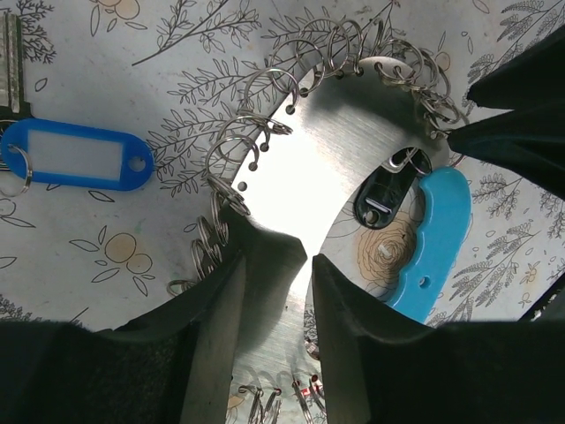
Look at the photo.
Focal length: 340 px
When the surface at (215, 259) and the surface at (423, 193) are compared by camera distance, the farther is the surface at (423, 193).
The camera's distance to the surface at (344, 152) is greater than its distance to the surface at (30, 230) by 3.2 cm.
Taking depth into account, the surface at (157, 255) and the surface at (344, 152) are 9.4 cm apart.
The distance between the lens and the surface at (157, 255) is 14.3 cm.
